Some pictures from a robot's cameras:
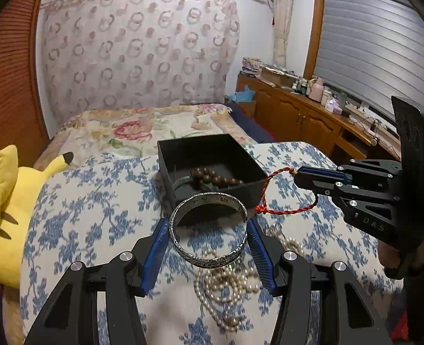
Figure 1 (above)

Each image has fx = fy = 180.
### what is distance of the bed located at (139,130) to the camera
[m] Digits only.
1.00

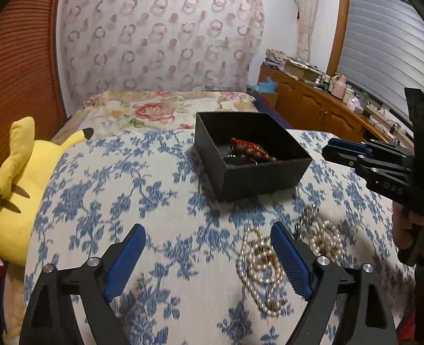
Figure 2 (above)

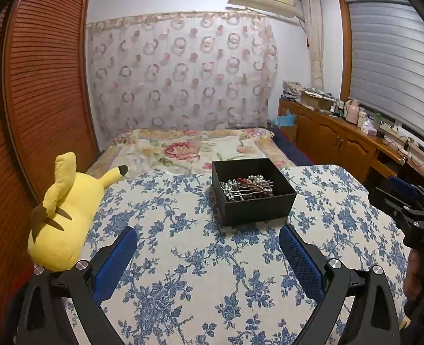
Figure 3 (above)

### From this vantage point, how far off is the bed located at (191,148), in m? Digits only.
1.22

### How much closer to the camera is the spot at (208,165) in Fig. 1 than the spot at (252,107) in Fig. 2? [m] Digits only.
0.89

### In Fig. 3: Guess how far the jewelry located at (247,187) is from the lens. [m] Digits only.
0.34

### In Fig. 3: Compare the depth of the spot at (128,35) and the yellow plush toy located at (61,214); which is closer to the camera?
yellow plush toy located at (61,214)

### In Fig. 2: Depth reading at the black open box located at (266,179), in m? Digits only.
0.21

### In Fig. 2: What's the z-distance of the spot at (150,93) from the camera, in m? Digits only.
1.21

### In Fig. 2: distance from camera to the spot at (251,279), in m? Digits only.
0.15

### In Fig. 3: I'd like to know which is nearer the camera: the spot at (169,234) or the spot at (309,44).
spot at (169,234)

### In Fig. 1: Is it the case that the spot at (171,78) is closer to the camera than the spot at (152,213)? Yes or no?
no

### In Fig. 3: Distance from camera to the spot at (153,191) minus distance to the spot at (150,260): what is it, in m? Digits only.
0.14

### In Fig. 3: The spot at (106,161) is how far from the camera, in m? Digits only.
0.96

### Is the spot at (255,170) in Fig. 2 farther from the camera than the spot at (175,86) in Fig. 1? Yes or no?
no

